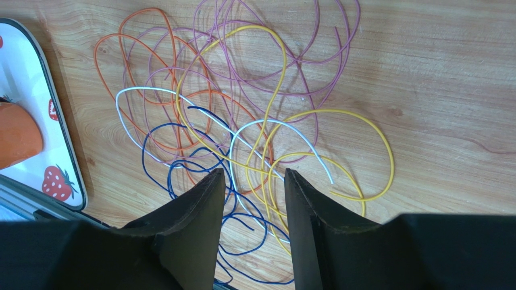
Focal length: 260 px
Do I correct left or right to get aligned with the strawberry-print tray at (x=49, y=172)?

Left.

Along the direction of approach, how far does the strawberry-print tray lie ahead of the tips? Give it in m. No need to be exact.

About 0.15 m.

